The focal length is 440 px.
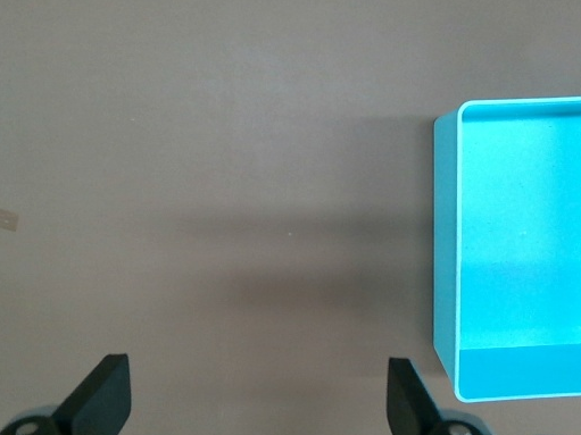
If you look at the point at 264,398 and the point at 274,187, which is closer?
the point at 274,187

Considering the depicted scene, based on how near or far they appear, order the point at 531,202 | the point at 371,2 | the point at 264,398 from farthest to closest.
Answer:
the point at 264,398, the point at 531,202, the point at 371,2

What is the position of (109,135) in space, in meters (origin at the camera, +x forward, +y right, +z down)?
(0.526, -0.217, -0.099)

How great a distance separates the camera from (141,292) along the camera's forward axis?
55.8 cm

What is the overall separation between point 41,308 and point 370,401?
0.44 m

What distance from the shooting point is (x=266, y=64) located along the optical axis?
513 millimetres

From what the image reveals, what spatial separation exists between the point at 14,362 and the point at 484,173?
2.122 feet

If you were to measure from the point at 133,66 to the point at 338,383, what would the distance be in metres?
0.47

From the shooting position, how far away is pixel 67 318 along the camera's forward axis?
1.848 feet

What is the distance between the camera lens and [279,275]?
0.56 m

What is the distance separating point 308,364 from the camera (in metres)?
0.57

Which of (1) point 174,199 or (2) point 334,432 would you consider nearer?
(1) point 174,199

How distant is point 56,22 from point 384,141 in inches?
16.16

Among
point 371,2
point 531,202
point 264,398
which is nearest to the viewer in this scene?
point 371,2

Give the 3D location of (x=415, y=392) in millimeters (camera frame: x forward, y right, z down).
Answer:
(124, 35, 49)

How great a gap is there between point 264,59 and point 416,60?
0.589ft

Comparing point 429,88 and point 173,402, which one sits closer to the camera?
point 429,88

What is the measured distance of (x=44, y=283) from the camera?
21.87 inches

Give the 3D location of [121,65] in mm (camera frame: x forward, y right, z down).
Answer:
(512, -199, -179)

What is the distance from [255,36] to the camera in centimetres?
50.8

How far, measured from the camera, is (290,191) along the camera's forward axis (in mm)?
538

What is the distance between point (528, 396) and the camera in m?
0.47

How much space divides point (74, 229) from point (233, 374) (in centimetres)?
27.3
